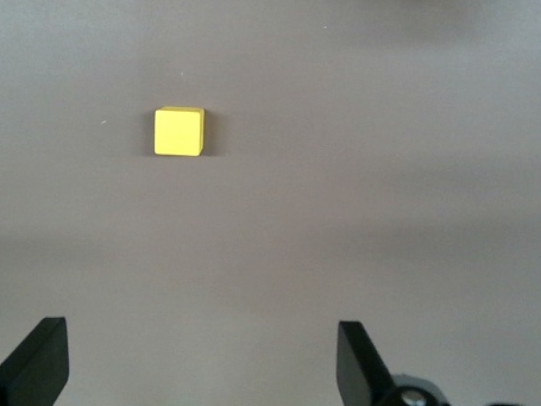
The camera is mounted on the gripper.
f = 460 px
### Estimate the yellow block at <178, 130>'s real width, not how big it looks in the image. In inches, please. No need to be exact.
2 inches

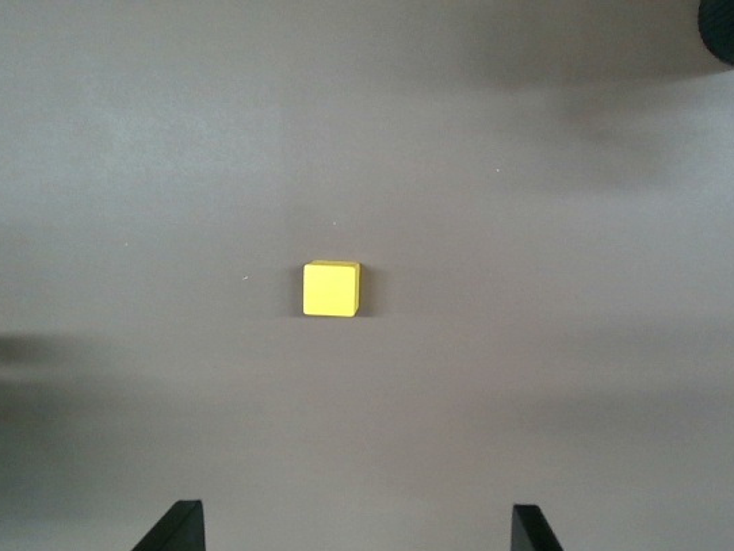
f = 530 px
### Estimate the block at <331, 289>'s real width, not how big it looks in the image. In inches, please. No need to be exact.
2 inches

